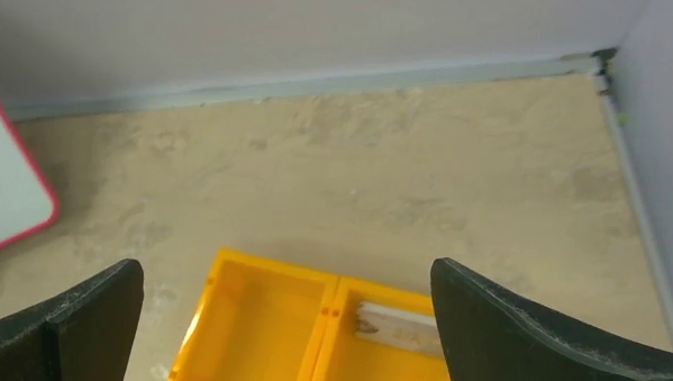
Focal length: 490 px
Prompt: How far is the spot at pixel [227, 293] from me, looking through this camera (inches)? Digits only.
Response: 18.4

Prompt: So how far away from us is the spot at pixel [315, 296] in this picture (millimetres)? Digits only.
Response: 472

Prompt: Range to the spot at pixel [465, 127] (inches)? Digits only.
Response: 23.4

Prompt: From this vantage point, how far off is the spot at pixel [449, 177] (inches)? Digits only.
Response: 22.2

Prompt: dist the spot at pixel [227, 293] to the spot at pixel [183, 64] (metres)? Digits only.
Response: 0.318

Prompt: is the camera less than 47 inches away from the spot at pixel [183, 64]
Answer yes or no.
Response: Yes

